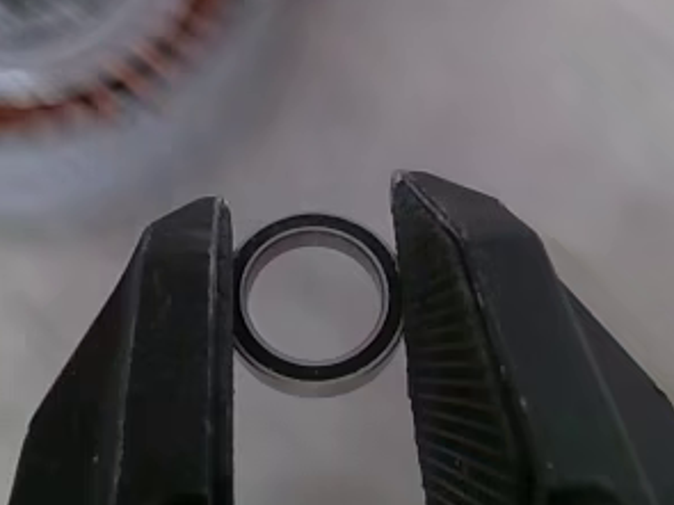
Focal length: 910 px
Question: What's the distance to the point at column 458, row 503 from the camera position?
Answer: I'd estimate 7.8cm.

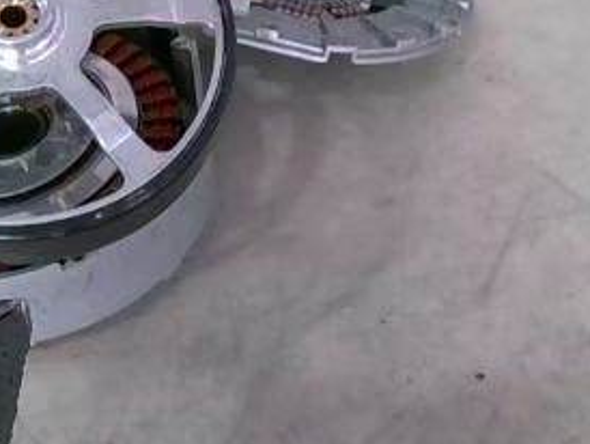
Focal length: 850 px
Question: What's the distance to the motor housing at column 29, row 244 from the camera position?
Answer: I'd estimate 14.9cm.

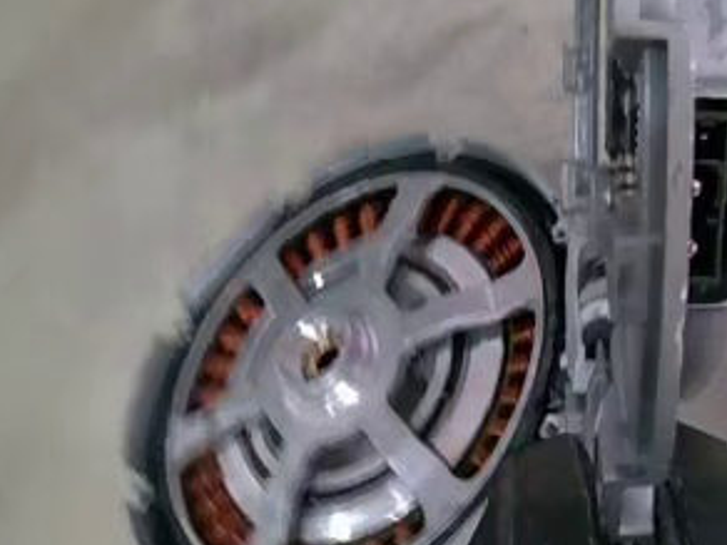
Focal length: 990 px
Question: What's the distance to the spoked rotor at column 337, row 379 from the camera position?
Answer: I'd estimate 15.8cm.

